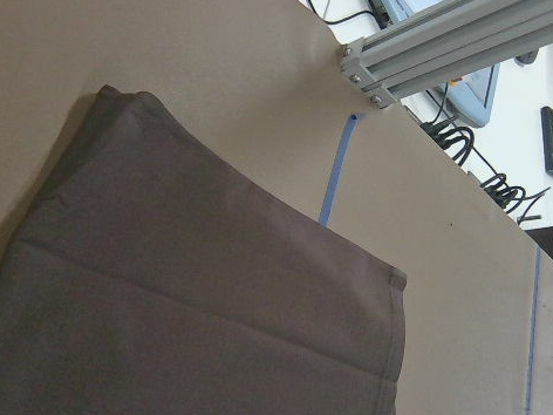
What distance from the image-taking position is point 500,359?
2.061 ft

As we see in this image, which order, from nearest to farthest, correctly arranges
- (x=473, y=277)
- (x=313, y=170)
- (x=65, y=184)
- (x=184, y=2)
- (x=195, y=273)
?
(x=65, y=184) → (x=195, y=273) → (x=184, y=2) → (x=313, y=170) → (x=473, y=277)

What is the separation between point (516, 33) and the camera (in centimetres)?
40.8

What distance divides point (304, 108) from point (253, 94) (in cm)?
5.6

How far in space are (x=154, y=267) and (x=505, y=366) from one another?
473 millimetres

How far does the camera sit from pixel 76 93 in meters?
0.338

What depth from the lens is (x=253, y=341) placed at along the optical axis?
0.393m

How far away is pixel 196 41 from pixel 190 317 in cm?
19.8

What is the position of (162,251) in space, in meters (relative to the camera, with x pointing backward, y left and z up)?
(-0.357, 0.073, -0.028)

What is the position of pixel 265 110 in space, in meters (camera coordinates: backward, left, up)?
(-0.440, 0.009, 0.078)

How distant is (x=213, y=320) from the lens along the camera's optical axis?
1.225 feet

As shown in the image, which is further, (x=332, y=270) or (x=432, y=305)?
(x=432, y=305)

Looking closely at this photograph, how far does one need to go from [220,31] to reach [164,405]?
271mm

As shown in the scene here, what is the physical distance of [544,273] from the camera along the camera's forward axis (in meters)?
0.750

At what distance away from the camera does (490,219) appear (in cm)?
66.8

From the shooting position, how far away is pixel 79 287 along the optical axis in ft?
1.043

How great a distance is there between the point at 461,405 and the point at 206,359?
1.058ft

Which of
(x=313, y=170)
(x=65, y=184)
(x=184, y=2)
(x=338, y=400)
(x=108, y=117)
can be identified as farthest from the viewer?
(x=313, y=170)

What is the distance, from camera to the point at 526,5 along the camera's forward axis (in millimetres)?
387

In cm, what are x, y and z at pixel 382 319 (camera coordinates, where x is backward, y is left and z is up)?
(-49.2, -9.7, -10.2)

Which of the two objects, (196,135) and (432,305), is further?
(432,305)

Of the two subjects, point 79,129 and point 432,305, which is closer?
point 79,129

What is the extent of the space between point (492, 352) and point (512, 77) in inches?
25.17
